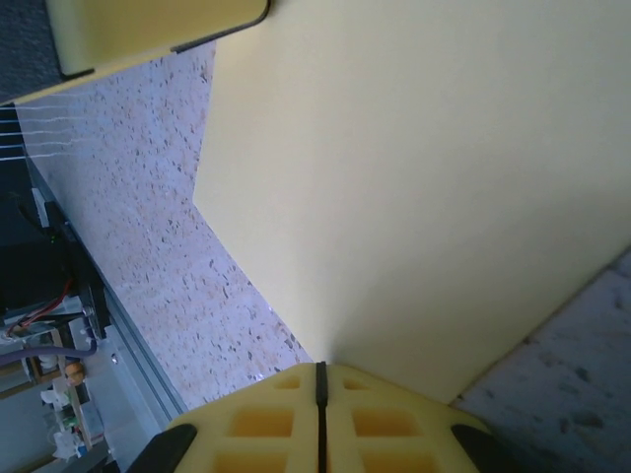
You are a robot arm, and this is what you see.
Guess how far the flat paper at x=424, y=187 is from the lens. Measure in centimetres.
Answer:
6.2 cm.
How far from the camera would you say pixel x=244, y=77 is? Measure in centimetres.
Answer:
9.3 cm.
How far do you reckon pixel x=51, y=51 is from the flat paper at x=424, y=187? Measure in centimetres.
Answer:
6.0 cm.
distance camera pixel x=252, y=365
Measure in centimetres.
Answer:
13.1 cm.
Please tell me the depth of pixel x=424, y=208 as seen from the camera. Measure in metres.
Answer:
0.063 m.
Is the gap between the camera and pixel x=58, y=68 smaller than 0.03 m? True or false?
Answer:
False.
